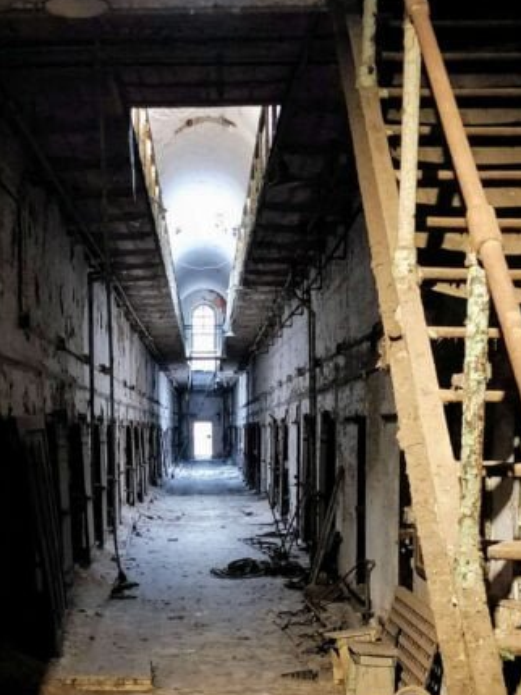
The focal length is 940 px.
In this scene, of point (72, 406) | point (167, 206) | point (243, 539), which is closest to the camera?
point (72, 406)

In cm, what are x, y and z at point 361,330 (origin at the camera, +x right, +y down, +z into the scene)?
(107, -14, 1040)

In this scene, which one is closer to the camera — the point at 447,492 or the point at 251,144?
the point at 447,492

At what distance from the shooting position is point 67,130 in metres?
9.62

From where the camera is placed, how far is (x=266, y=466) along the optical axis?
996 inches

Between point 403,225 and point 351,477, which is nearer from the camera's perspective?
point 403,225

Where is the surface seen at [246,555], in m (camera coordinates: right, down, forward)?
(-0.23, 3.64, 16.09)

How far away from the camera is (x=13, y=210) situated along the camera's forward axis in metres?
9.28

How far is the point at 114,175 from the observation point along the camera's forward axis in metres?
11.2

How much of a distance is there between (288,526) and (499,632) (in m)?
15.6

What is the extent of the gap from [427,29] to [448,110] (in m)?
0.73

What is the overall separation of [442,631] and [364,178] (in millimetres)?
2994

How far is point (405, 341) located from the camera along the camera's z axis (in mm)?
4133

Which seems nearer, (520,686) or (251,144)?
(520,686)

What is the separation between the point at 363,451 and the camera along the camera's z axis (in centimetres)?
1062

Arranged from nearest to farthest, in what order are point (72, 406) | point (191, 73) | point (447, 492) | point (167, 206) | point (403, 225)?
point (447, 492) < point (403, 225) < point (191, 73) < point (72, 406) < point (167, 206)

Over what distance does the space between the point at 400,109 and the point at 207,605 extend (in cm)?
724

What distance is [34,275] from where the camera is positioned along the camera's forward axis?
10.2m

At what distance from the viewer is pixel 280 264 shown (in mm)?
16044

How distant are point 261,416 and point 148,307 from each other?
263 inches

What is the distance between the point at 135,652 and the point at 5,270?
3929mm

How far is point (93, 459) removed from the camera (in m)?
14.4

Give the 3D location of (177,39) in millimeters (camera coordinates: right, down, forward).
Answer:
(-640, -2211, 7450)
